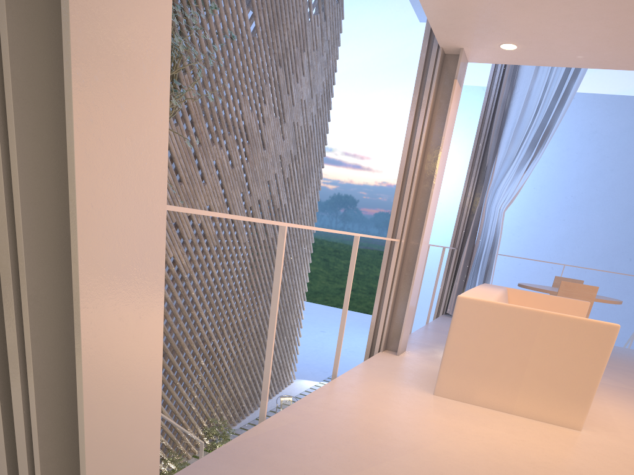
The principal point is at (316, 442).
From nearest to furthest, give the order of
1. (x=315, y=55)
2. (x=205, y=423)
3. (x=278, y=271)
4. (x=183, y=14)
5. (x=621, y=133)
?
(x=278, y=271), (x=183, y=14), (x=205, y=423), (x=315, y=55), (x=621, y=133)

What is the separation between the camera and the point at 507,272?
9304mm

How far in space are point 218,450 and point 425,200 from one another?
1.60m

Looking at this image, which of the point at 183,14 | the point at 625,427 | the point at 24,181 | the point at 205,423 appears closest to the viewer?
the point at 24,181

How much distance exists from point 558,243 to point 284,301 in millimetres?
6007

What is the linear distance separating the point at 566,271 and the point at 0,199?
10.0 metres

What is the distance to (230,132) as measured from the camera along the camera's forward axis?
3.54 metres

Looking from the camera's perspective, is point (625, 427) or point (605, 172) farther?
point (605, 172)

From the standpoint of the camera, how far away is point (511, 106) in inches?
135

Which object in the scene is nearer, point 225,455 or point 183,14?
point 225,455

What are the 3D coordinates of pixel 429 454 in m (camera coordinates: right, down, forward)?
(0.29, 0.03, 1.30)

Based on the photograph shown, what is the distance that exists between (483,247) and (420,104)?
1918mm

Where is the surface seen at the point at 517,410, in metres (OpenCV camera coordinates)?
(0.68, -0.11, 1.72)

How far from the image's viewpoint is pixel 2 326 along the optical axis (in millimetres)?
638

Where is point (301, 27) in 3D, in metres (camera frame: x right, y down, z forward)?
(-0.13, -3.44, 4.22)

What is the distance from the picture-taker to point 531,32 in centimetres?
166

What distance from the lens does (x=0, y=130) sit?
1.75ft

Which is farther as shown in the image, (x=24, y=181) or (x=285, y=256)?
(x=285, y=256)

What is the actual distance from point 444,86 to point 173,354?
7.77 feet

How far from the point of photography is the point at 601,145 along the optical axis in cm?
822

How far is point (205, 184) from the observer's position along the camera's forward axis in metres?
3.37

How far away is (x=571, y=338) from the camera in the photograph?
1.59m

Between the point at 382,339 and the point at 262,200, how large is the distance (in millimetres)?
2611
